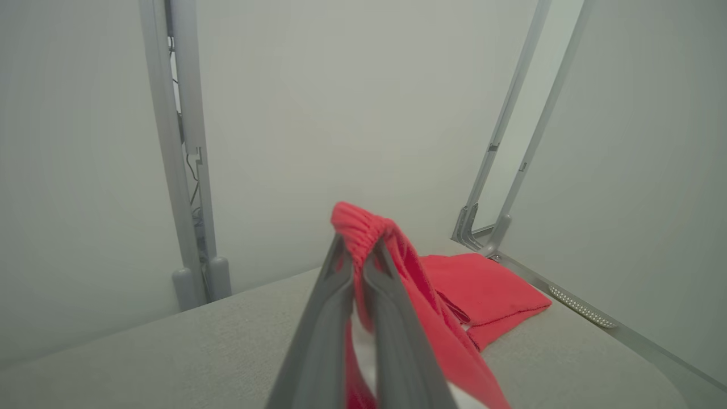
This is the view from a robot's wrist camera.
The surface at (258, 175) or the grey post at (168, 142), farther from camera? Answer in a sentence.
I'd go with the surface at (258, 175).
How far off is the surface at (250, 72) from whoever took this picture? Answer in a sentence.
The camera is 496 mm from the surface at (250, 72).
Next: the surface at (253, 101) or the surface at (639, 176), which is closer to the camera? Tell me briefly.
The surface at (253, 101).
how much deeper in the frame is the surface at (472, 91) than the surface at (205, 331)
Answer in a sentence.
It's 524 mm farther away.
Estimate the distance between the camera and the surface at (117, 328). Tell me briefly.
Somewhere near 552 mm.
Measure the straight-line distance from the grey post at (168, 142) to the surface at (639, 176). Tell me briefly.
About 1106 mm.
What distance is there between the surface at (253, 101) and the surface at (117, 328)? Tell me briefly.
537 mm
